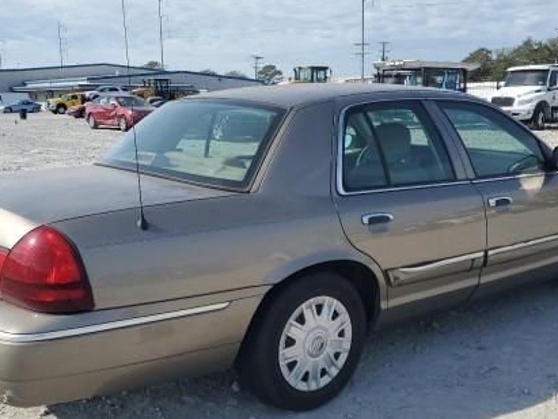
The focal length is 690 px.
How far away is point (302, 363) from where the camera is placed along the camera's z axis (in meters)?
3.37

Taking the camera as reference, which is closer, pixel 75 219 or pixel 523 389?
pixel 75 219

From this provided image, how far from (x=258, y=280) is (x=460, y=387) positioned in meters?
1.38

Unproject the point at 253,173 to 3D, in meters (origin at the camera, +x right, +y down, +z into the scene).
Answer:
(-0.12, -0.17, 3.34)

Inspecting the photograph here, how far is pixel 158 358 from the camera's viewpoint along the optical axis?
2952 mm

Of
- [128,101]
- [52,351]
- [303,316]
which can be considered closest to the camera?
[52,351]

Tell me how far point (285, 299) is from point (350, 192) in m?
0.68

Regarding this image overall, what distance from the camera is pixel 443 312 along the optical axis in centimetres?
446

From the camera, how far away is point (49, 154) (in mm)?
17408

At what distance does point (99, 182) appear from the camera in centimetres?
347

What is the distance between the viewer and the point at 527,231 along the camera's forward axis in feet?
14.2

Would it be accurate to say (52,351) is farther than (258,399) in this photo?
No

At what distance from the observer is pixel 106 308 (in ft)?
9.11

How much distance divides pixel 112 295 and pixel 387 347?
2.05 metres

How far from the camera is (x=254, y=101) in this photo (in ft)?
12.5

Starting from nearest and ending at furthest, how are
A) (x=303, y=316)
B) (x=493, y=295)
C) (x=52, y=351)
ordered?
1. (x=52, y=351)
2. (x=303, y=316)
3. (x=493, y=295)

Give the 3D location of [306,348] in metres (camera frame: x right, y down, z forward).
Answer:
(0.13, 0.68, 3.37)

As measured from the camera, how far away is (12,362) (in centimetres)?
268

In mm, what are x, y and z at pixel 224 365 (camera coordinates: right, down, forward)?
(-253, 725, 3214)

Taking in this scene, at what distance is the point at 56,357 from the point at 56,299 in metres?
0.22

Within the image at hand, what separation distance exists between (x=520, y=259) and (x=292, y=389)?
1853 mm

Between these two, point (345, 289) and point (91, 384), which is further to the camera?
point (345, 289)

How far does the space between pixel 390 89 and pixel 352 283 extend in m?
1.22
